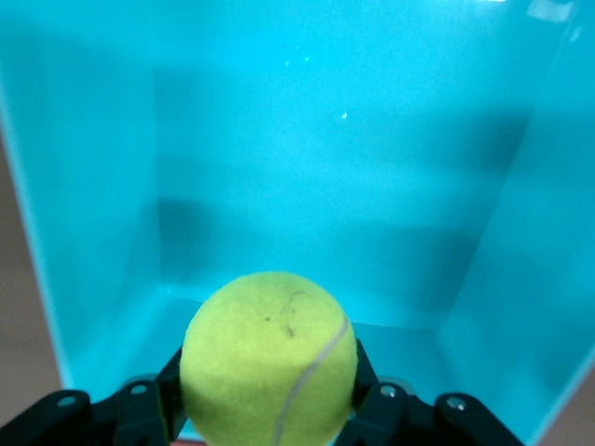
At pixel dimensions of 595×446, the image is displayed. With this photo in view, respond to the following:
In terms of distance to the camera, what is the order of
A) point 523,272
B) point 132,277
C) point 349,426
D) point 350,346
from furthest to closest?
point 132,277, point 523,272, point 350,346, point 349,426

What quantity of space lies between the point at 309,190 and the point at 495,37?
0.139 m

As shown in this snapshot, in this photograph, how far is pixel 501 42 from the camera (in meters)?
0.201

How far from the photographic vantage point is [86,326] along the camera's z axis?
190 mm

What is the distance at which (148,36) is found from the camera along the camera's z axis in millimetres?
201

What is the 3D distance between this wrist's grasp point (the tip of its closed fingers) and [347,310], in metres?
0.132

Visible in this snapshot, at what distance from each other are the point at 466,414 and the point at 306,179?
0.169 meters

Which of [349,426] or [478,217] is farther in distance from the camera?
[478,217]

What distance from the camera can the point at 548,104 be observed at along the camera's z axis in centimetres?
19.4

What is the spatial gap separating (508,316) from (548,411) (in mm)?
50

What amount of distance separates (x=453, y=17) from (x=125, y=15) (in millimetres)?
173

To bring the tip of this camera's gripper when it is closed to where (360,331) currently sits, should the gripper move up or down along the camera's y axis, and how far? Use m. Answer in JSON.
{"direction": "down", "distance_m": 0.024}

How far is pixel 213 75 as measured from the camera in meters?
0.213

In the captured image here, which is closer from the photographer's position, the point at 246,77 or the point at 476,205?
the point at 246,77

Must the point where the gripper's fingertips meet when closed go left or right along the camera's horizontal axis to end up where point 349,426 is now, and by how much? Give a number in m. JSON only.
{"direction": "right", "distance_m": 0.023}

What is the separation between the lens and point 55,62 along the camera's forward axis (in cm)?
13.8

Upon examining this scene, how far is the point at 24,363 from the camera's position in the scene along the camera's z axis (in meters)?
0.323

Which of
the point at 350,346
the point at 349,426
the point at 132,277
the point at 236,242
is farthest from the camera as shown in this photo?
the point at 236,242

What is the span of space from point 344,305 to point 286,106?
0.156 m

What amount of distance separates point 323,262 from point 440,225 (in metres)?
0.087

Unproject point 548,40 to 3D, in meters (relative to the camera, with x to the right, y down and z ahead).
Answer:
(0.138, -0.102, 0.198)

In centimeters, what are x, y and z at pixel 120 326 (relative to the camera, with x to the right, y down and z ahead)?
(-11.2, 6.4, 22.2)

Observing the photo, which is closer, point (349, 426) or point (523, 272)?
point (349, 426)

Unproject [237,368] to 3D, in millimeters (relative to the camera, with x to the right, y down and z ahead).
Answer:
(-19, 44, 110)

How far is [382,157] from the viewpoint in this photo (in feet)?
0.761

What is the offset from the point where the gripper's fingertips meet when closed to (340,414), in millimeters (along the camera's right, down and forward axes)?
(24, 3, -46)

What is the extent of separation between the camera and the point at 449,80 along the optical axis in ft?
0.690
